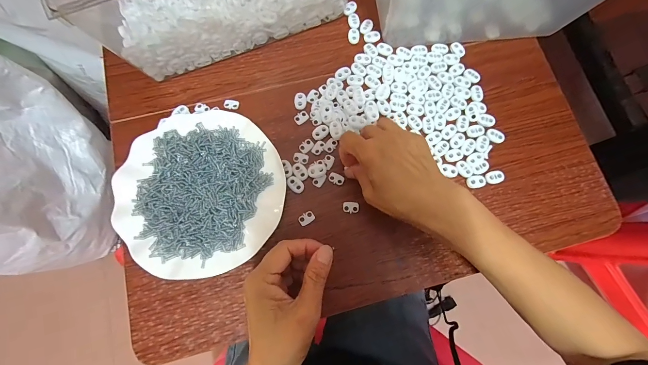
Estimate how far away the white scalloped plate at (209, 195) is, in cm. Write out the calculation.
Edge pixels: (112, 192), (286, 192)
Real size ~ 20.1 cm
Size in the image = 286 - 112 = 174 px
Focal length ~ 280 px
Distance = focal length * real size / size in the image = 280 * 20.1 / 174 = 32.3 cm
